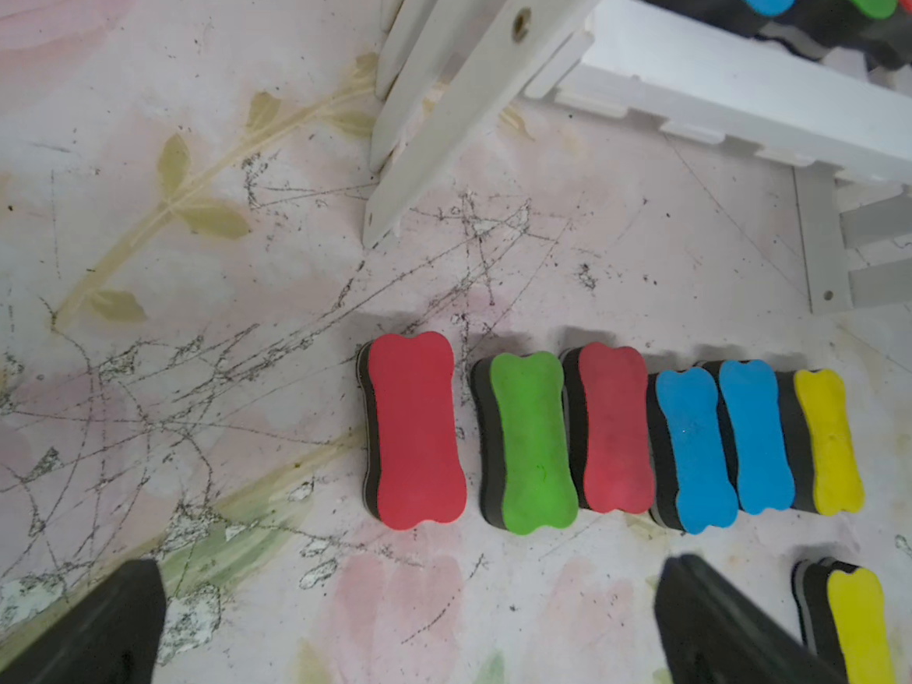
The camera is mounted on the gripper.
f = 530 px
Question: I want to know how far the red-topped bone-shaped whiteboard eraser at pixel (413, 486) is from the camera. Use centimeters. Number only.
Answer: 20.6

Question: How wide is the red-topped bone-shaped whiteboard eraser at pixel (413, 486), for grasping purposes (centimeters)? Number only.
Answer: 3.6

